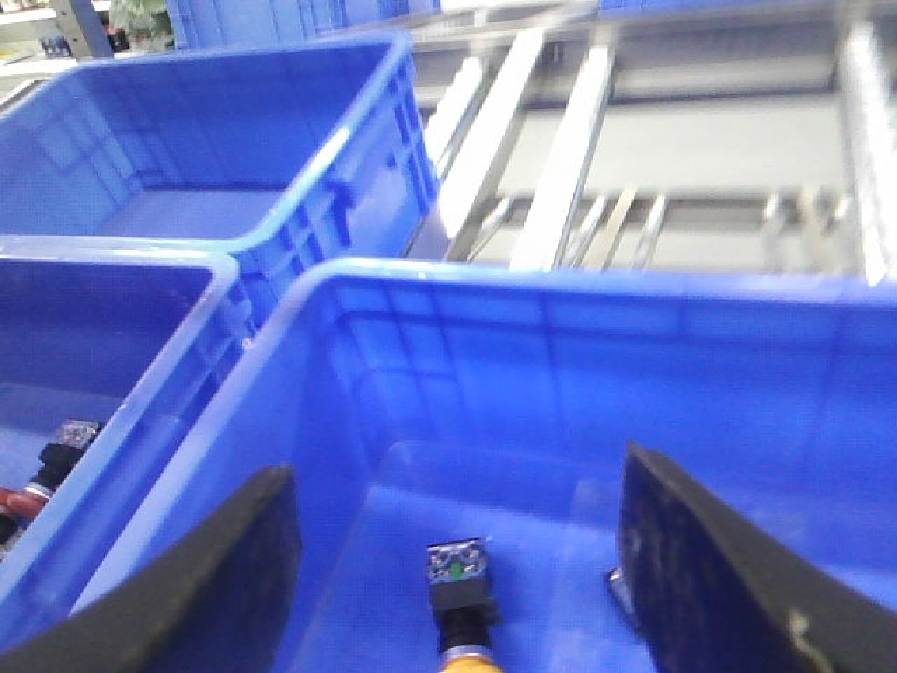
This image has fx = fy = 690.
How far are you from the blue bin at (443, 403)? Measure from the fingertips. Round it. Around 13 in
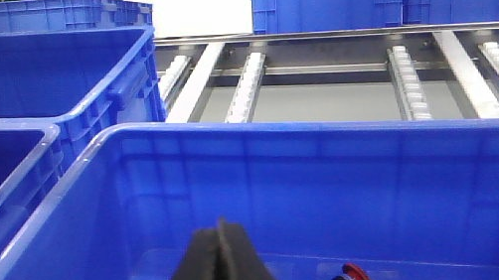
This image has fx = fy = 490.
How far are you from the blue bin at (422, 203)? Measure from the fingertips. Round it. Around 16 in
